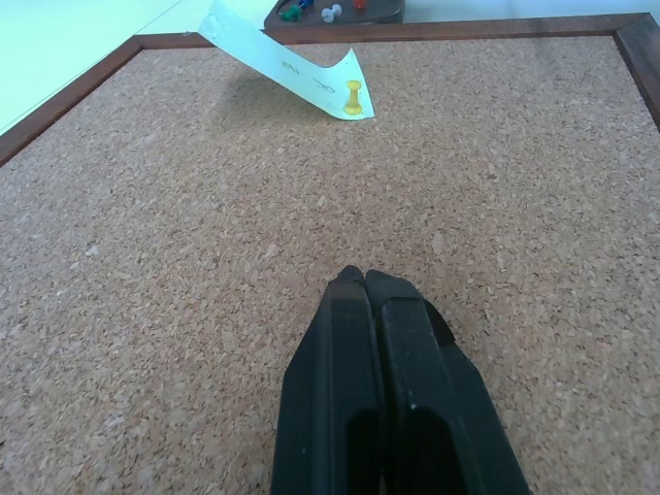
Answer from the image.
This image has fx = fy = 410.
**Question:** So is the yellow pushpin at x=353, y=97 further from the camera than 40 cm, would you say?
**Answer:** no

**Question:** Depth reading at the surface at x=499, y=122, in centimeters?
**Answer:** 15.4 cm or so.

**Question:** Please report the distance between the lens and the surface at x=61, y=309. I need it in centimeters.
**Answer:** Somewhere near 11.8 cm.

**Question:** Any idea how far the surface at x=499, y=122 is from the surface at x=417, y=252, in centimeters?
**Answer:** Around 7.4 cm.

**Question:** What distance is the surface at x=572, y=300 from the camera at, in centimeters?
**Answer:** 10.0 cm, roughly.

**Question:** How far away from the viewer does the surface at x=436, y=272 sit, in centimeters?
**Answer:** Looks like 11.1 cm.

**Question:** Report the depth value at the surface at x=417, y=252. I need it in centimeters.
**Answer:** Looks like 11.6 cm.

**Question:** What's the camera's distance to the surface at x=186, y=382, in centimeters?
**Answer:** I'd estimate 9.8 cm.

